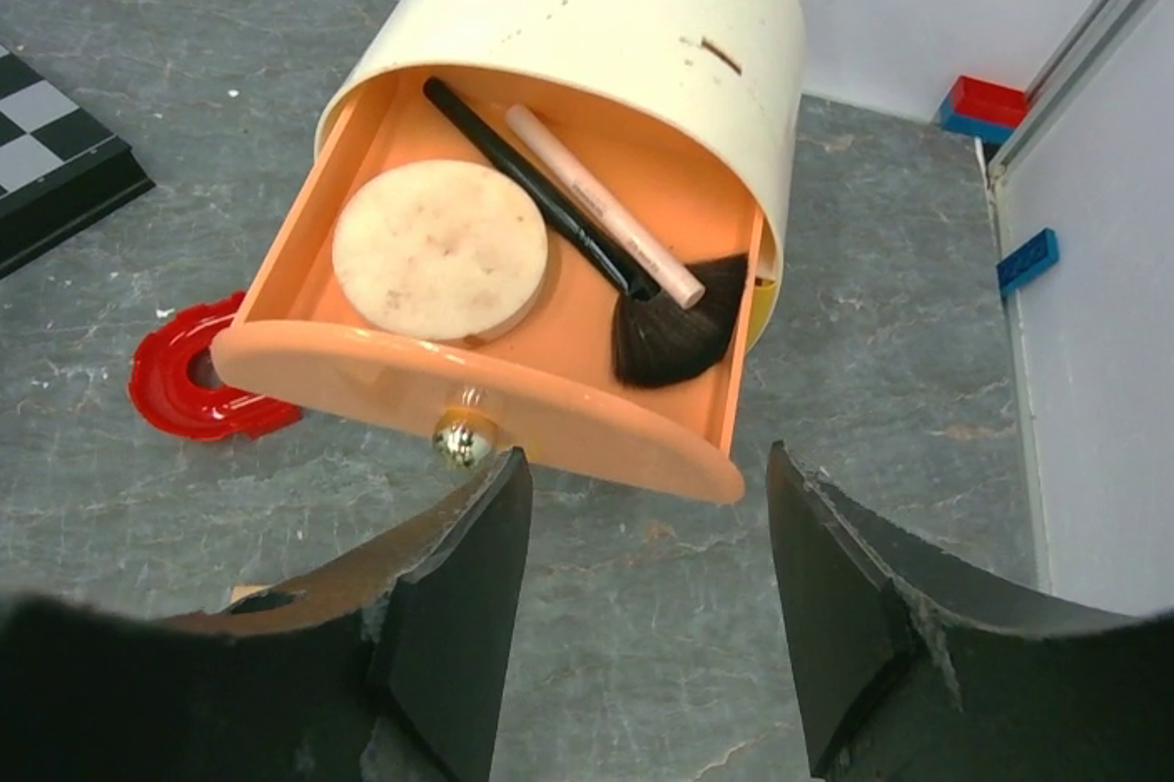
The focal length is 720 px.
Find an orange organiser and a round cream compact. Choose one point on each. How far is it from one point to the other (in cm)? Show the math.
Orange organiser: pixel (652, 64), depth ~ 28.4 cm
Round cream compact: pixel (440, 248), depth ~ 30.3 cm
Gap across the image ~ 11.3 cm
Depth gap = 30.3 - 28.4 = 1.9 cm
Distance = sqrt(gap across the image**2 + depth gap**2) = sqrt(11.3**2 + 1.9**2) = 11.5 cm
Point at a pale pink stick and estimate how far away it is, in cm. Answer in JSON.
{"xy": [598, 201], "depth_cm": 32.0}
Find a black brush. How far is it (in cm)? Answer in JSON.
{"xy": [672, 340], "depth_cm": 30.2}
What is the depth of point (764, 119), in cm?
31.8
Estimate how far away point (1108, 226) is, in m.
0.55
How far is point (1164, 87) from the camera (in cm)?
51.9
